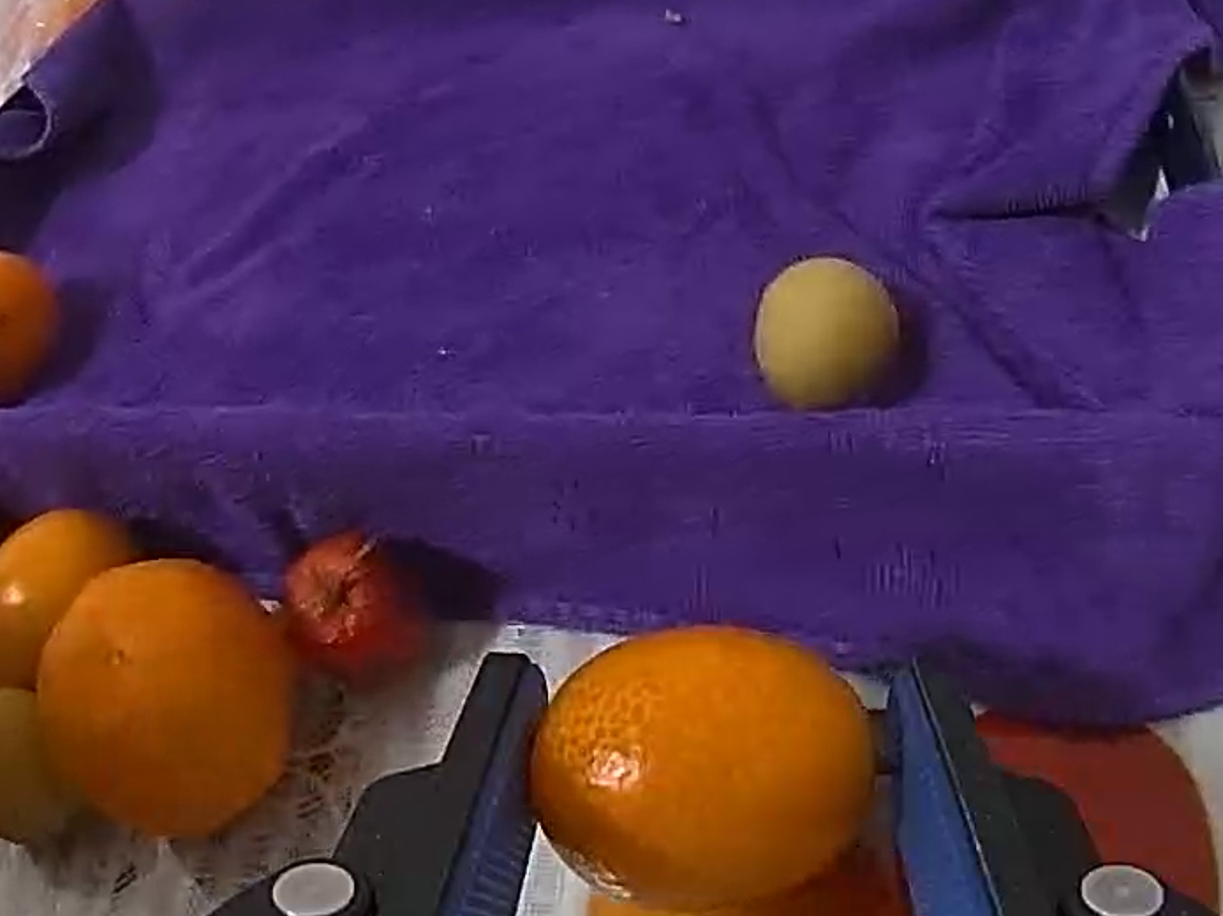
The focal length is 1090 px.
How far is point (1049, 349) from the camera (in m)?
0.177
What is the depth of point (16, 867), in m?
0.146
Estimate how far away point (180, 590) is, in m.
0.140
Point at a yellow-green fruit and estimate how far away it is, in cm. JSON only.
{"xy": [827, 330], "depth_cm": 17.3}
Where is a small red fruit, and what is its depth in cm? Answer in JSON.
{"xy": [356, 624], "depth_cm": 15.1}
